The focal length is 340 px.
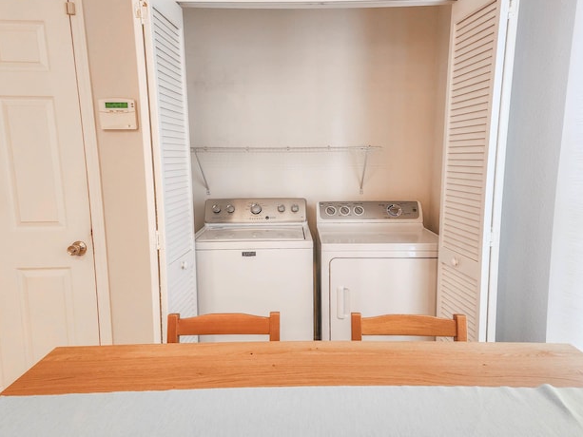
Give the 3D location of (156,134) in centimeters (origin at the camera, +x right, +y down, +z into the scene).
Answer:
(-57, -35, 142)

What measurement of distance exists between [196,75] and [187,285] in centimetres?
157

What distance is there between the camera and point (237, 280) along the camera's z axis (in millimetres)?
2043

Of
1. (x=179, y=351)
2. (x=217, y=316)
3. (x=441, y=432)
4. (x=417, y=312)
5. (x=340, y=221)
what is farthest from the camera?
(x=340, y=221)

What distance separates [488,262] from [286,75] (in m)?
1.84

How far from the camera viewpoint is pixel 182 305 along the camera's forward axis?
5.81 feet

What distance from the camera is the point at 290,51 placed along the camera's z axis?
2.49 meters

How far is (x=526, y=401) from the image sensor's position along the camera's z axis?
2.56 feet

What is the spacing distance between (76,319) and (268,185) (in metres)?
1.49

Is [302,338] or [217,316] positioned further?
[302,338]

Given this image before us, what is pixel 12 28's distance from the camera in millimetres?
1593

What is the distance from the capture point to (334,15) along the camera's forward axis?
2.45 meters

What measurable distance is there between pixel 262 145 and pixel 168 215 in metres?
1.18

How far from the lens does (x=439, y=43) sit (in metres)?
2.43

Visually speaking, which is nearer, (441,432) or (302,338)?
(441,432)

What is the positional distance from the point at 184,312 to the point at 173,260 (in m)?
0.33

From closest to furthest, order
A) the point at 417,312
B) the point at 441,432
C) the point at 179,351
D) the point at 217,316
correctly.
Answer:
the point at 441,432
the point at 179,351
the point at 217,316
the point at 417,312

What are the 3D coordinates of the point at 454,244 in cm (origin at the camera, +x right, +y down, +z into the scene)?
(84, 14, 178)

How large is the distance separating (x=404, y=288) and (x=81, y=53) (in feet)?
6.95

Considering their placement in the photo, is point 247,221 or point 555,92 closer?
point 555,92

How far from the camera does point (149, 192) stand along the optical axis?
4.73 feet

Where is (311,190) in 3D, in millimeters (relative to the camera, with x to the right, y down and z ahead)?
(153, -216, 2632)

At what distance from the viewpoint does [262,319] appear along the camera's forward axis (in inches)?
45.7
